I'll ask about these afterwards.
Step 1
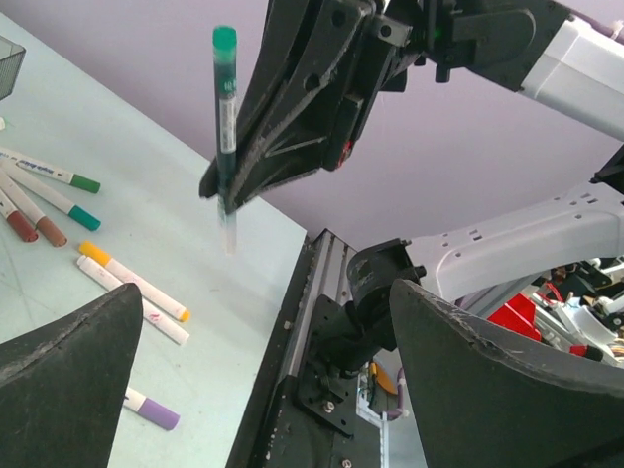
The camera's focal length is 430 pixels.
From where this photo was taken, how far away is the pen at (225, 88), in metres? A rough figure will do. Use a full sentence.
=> From the viewpoint of this photo, the pen at (225, 88) is 0.18 meters away.
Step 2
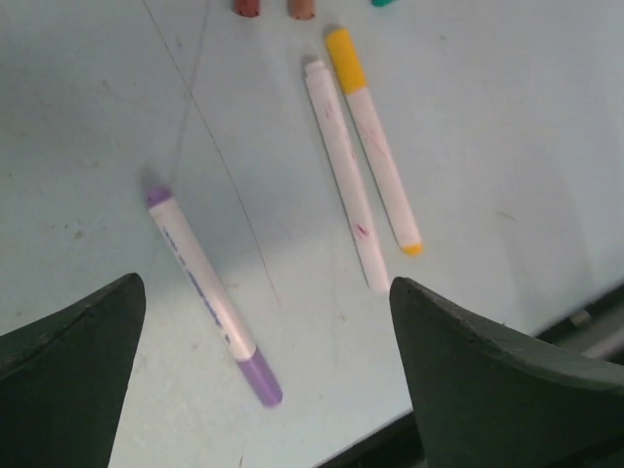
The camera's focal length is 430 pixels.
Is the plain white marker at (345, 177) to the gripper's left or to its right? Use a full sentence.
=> To grasp the plain white marker at (345, 177), the jaws have to slide right.
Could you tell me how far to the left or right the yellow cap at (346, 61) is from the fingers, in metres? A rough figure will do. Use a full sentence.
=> Seen from the wrist camera, the yellow cap at (346, 61) is offset from the fingertips by 0.04 meters to the right.
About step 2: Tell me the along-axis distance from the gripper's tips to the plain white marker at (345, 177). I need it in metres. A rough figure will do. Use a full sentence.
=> The fingertips would draw even with the plain white marker at (345, 177) after a forward move of 0.08 meters.
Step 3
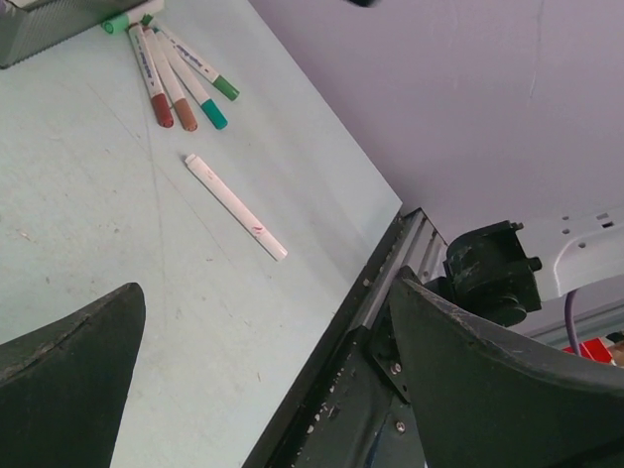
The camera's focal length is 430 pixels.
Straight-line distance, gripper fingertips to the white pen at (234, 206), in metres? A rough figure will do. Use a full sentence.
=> The white pen at (234, 206) is located 0.23 meters from the end effector's fingertips.
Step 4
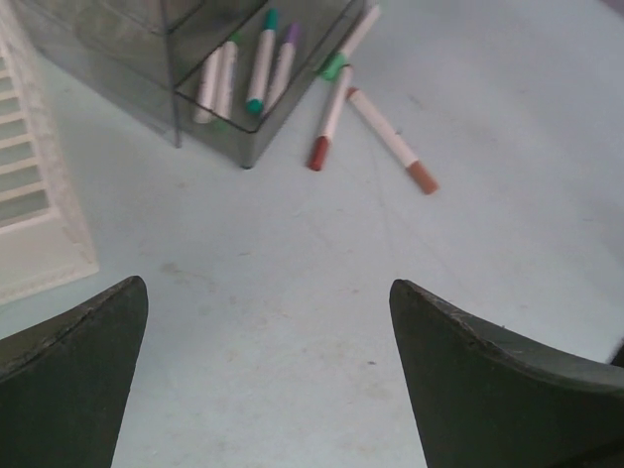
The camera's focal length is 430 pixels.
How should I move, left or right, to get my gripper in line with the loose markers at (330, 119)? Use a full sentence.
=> The lateral correction needed for the loose markers at (330, 119) is to the right.
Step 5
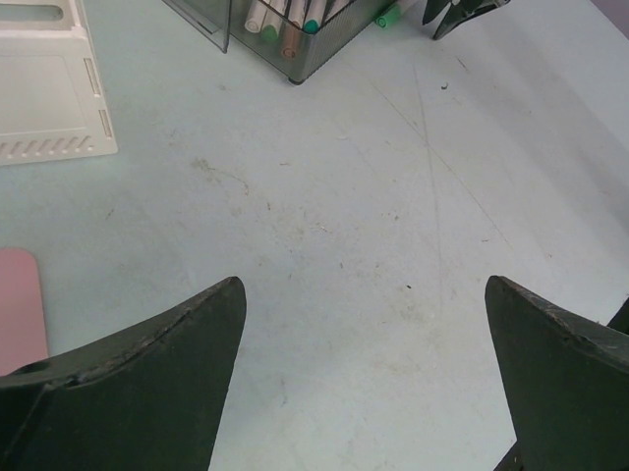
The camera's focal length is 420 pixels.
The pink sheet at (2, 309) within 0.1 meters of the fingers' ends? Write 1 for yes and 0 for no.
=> 0
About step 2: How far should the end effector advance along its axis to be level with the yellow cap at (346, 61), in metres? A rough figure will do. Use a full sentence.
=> Ignoring sideways offset, the yellow cap at (346, 61) is ahead of the fingertips along the gripper's axis by 0.12 meters.
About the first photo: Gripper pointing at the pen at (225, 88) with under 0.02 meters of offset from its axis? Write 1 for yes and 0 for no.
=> 0
